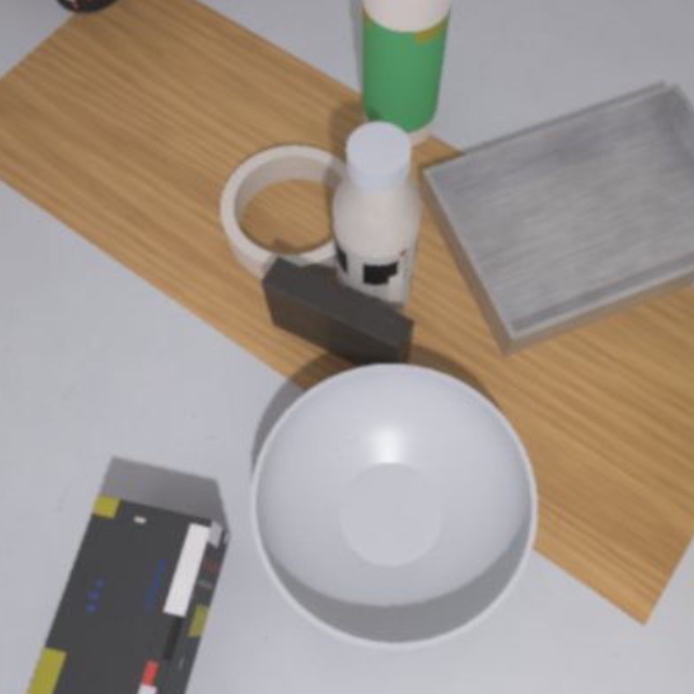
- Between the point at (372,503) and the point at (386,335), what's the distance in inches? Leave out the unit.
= 3.9
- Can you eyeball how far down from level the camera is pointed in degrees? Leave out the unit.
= 66
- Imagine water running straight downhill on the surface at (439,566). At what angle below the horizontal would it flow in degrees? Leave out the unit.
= 25
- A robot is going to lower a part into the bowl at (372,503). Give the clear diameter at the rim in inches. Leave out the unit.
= 5.6
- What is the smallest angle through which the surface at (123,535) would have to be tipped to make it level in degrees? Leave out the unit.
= 0
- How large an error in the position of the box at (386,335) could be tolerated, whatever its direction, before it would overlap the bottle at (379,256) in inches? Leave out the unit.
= 0.3
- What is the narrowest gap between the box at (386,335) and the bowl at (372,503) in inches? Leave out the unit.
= 0.2
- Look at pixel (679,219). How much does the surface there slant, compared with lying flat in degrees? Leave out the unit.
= 0
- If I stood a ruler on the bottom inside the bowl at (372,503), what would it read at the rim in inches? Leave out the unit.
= 1.8
